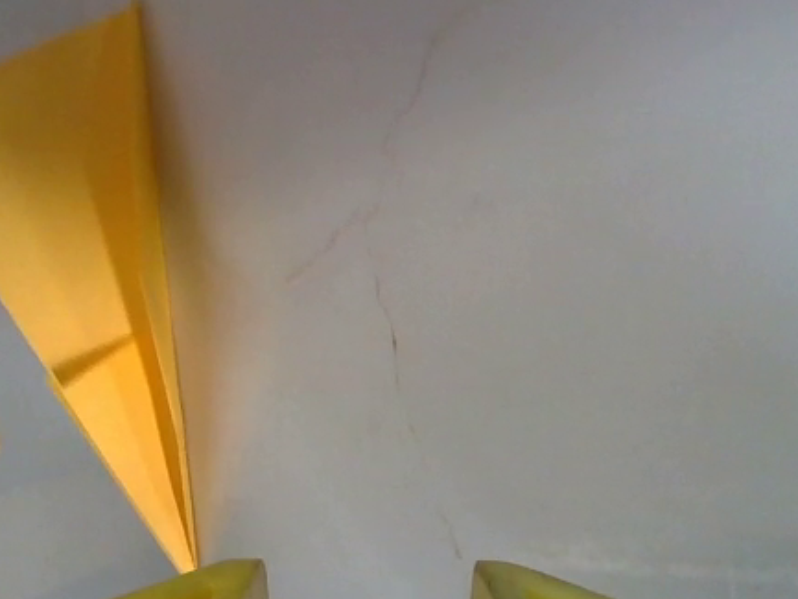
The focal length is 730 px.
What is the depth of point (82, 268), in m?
0.244
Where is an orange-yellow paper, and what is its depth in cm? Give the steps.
Pixel: (28, 152)
Edge pixels: (9, 61), (190, 497)
Span in the image = √((190 − 9)² + (497 − 61)²) = 472 px
Real span ≈ 16.0 cm
Depth = focal length × real span / span in the image = 730 × 16.0 / 472 = 24.7 cm
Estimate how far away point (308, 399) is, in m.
0.222
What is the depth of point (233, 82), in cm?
22.0
